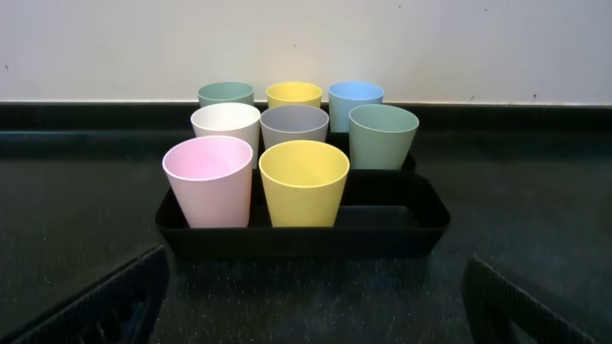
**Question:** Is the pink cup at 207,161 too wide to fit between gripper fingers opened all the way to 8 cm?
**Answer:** no

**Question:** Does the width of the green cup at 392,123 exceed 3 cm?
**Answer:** yes

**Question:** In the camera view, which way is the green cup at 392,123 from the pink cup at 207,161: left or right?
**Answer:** right

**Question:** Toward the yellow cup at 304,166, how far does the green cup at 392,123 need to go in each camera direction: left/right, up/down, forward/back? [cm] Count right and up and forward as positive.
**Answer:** -10.4, -5.2, -6.5

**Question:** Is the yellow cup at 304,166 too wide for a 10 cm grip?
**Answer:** no

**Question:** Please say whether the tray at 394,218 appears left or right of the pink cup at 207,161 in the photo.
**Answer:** right

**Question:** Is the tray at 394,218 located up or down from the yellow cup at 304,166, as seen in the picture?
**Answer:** down

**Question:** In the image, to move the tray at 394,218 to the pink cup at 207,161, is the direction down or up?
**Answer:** up

